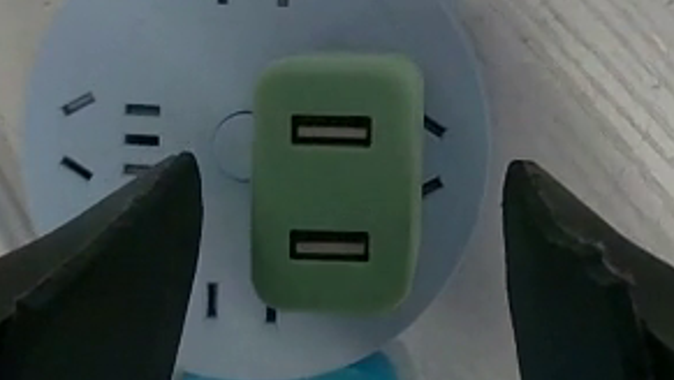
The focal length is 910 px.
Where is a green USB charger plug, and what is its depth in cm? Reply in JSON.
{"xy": [337, 114], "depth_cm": 14.1}
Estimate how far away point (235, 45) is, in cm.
18.8
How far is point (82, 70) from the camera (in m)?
0.19
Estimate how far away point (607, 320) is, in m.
0.09
